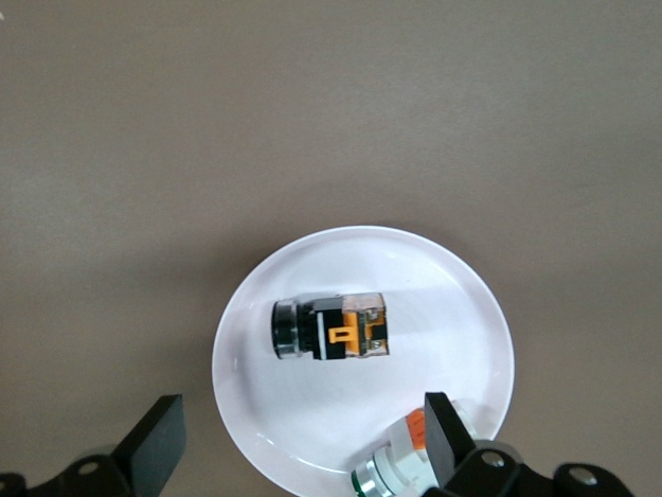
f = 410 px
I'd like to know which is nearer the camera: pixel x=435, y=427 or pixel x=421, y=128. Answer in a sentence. It's pixel x=435, y=427.
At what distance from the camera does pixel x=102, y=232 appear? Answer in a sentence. It's 25.9 cm away.
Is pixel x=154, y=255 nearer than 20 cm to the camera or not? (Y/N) N.
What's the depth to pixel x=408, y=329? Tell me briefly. 26.1 cm, roughly.
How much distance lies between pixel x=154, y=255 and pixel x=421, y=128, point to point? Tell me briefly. Looks like 18.4 cm.
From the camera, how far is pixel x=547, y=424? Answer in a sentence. The depth is 27.1 cm.
